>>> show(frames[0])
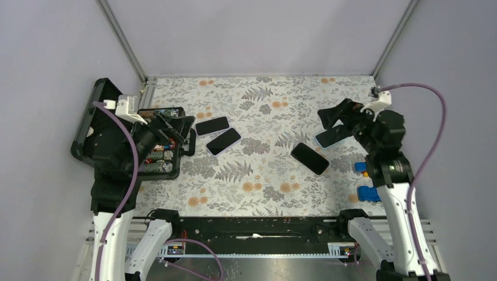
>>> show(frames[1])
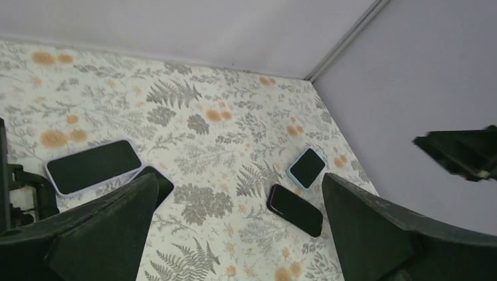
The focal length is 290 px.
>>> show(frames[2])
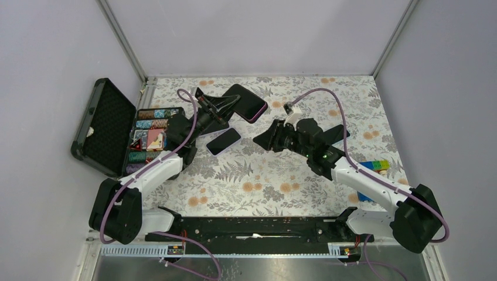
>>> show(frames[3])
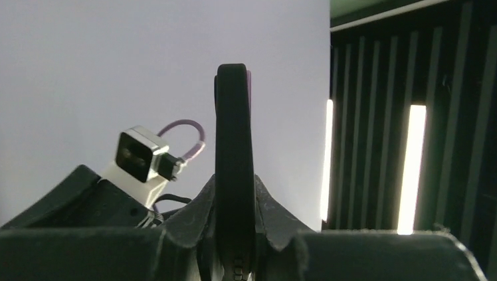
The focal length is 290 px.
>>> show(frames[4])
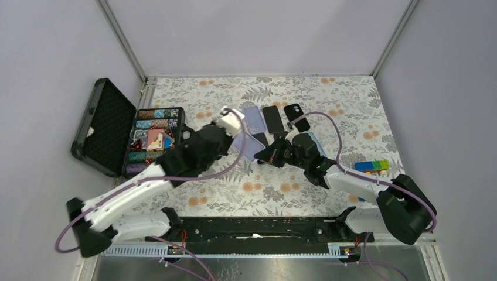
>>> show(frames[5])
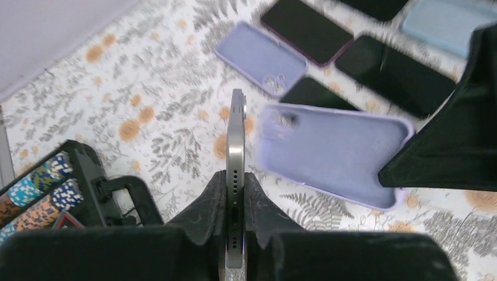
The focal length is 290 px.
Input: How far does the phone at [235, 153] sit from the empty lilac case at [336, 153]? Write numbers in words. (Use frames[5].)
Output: One hundred forty-eight millimetres.
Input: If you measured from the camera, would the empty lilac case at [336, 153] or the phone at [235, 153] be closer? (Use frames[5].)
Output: The phone.
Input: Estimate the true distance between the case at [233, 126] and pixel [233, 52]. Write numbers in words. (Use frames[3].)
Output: Seven hundred fifty-six millimetres.
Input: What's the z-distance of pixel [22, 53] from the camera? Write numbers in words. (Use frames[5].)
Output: Five hundred fifty-two millimetres.
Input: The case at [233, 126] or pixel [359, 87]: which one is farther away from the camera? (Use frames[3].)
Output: Pixel [359, 87].
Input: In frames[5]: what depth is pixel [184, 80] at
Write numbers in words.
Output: Four hundred eighty-five millimetres.
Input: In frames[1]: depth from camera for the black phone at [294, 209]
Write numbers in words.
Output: Six hundred eighty-three millimetres.
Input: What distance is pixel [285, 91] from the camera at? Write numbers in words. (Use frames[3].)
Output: Eight hundred ninety-five millimetres.
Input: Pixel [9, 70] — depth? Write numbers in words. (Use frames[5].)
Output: Five hundred sixty-five millimetres.
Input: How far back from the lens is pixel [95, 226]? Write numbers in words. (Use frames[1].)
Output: Eighty-six millimetres.
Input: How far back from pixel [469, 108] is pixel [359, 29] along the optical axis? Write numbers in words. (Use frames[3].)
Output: Six hundred sixty-nine millimetres.
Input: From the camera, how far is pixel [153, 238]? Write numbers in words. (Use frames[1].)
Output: Four hundred eighty-nine millimetres.
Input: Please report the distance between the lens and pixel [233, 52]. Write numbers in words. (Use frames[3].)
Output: Eight hundred seventeen millimetres.
